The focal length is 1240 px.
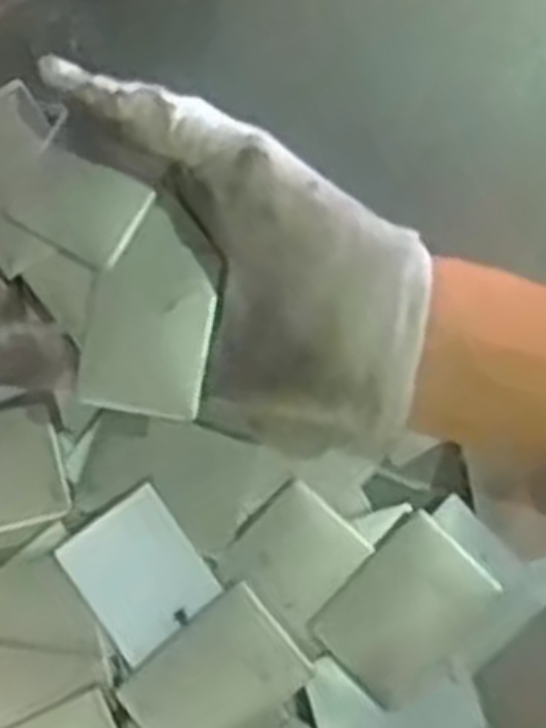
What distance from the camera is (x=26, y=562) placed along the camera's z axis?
367mm

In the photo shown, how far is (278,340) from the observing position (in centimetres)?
33.1

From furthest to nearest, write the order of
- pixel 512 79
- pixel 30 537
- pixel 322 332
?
1. pixel 512 79
2. pixel 30 537
3. pixel 322 332

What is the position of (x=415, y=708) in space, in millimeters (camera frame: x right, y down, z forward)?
(41, 99, 372)

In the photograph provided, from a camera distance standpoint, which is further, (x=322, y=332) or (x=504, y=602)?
(x=504, y=602)

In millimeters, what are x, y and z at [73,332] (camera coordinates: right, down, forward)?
(-56, -9, 347)

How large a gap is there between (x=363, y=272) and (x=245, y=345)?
0.04 m

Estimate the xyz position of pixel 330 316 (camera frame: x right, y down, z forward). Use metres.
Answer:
(0.015, -0.013, 0.324)

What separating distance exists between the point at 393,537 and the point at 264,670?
5.4cm

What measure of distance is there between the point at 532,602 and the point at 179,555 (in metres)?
0.10

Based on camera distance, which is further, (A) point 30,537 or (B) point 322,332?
(A) point 30,537

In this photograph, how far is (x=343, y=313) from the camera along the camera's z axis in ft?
1.06

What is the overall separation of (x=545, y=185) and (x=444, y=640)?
0.516 ft

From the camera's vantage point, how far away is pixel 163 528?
369 mm

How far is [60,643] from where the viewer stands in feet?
1.20

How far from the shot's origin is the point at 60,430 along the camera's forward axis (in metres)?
0.37

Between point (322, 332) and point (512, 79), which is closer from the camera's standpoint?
point (322, 332)

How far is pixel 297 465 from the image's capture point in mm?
376

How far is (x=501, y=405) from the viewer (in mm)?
329

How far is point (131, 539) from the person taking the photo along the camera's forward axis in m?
0.37

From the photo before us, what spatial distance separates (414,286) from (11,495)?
0.451ft

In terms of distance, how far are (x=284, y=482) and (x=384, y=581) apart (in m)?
0.04

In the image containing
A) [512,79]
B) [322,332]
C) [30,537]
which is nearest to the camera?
[322,332]
